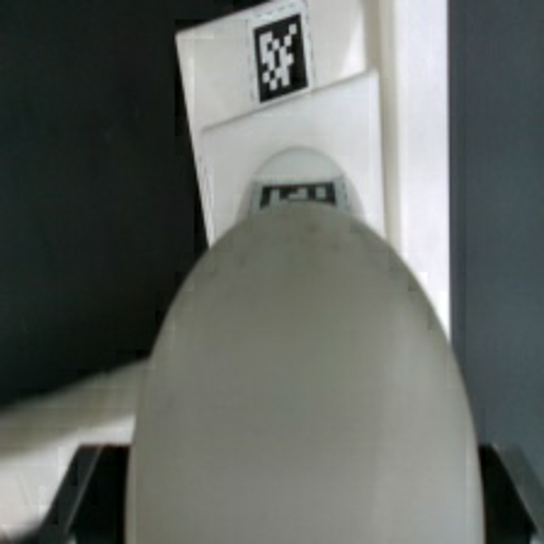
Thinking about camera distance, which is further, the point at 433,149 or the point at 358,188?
the point at 433,149

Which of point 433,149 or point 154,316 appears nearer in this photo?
point 433,149

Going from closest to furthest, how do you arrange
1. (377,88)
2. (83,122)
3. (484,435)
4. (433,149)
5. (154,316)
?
(377,88) < (433,149) < (83,122) < (154,316) < (484,435)

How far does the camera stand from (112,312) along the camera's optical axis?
19.9cm

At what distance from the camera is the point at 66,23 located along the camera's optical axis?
0.17 m

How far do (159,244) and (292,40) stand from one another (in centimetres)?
8.7

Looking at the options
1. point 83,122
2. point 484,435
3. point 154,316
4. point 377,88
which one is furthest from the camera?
point 484,435

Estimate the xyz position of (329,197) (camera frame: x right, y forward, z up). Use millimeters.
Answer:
(17, 121, 12)

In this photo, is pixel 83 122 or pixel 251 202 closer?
pixel 251 202

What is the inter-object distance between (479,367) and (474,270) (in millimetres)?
34

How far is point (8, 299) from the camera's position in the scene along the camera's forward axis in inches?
7.69

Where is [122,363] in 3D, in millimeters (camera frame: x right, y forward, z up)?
(-82, 206, -29)

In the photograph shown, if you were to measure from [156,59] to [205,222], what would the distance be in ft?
0.15

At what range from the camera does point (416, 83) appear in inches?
5.93

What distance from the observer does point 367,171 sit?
12.2cm

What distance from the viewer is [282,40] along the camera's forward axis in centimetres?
15.8

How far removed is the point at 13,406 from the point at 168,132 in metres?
0.12

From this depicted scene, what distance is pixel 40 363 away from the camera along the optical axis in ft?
0.67

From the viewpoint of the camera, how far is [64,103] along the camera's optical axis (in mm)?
176

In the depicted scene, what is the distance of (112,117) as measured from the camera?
17.8 cm

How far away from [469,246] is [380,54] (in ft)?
0.27

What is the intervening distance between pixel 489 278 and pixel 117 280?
0.19 m

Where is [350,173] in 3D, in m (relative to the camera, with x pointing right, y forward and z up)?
(0.024, 0.122, 0.017)
